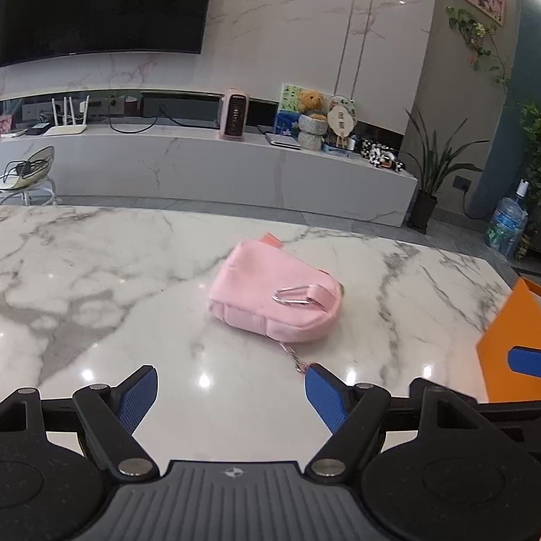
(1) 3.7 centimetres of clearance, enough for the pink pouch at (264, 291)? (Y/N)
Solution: N
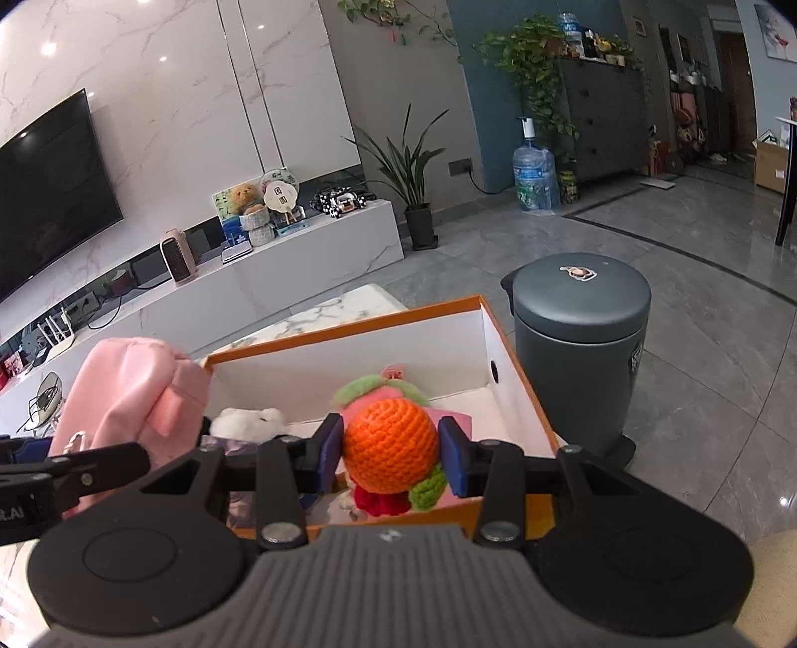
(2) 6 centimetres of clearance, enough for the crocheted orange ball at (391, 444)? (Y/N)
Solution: Y
